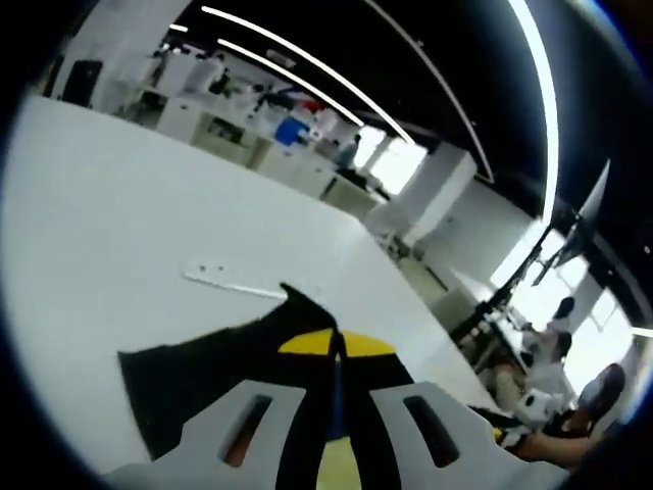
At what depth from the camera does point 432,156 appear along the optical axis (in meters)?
4.04

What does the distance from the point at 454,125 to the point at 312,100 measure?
408.5cm

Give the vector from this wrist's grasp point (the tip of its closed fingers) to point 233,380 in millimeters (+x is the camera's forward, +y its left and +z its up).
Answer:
(53, 107, -101)

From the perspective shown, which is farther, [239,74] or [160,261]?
[239,74]

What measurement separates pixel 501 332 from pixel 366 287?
20.72 inches

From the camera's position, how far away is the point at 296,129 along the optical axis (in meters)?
2.00

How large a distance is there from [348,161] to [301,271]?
4.25m

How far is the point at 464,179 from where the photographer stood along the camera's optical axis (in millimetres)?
3756

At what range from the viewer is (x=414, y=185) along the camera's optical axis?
13.704 feet

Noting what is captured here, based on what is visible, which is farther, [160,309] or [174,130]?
[174,130]

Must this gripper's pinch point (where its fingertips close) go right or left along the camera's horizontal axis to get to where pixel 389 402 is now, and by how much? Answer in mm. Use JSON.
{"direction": "right", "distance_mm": 19}

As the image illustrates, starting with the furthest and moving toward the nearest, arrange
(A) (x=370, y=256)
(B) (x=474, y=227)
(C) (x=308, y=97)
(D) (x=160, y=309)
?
(C) (x=308, y=97), (B) (x=474, y=227), (A) (x=370, y=256), (D) (x=160, y=309)

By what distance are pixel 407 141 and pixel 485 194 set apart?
7.895 ft

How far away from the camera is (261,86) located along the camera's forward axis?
4.22 m

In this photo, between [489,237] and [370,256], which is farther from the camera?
[489,237]

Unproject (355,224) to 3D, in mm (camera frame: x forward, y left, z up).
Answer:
(1025, -95, 73)

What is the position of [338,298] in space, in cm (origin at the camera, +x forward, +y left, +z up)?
(44.6, -0.6, -12.5)

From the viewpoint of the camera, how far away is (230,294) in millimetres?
285

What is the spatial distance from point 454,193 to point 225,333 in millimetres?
4557

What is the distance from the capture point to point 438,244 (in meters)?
4.31

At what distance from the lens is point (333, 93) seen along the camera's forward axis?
517.2cm

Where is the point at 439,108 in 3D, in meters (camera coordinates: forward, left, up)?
(3.087, -1.885, 2.371)

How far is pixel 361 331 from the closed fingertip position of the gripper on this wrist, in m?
0.31

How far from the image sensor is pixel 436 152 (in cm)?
399.4

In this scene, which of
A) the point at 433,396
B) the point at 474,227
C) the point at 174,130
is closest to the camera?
the point at 433,396

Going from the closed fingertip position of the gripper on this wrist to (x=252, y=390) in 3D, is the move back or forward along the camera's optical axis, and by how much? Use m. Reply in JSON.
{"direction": "back", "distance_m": 0.068}

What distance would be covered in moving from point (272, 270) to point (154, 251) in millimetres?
220
